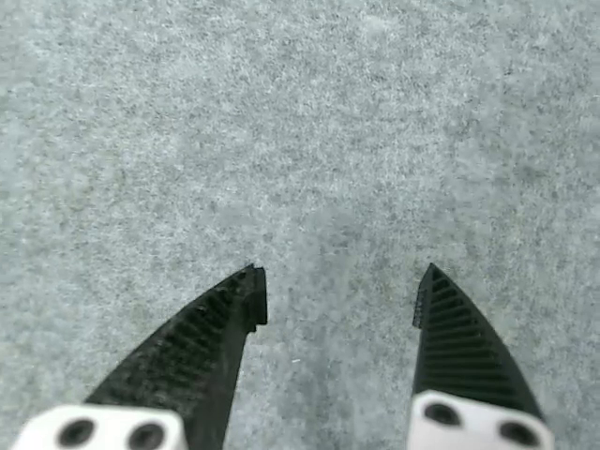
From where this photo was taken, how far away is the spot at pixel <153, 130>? 17 cm or so.
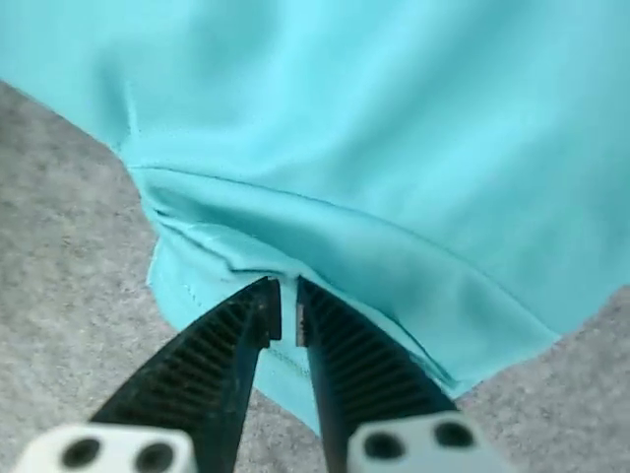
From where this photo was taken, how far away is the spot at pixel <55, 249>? 15 cm or so.
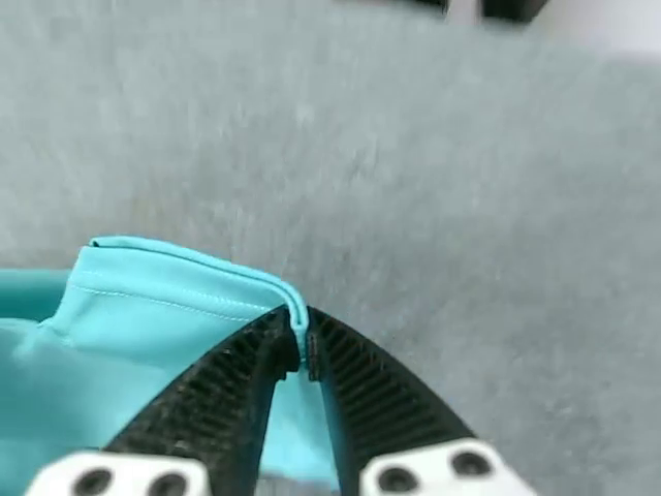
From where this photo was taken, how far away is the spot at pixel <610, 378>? 33 cm or so.
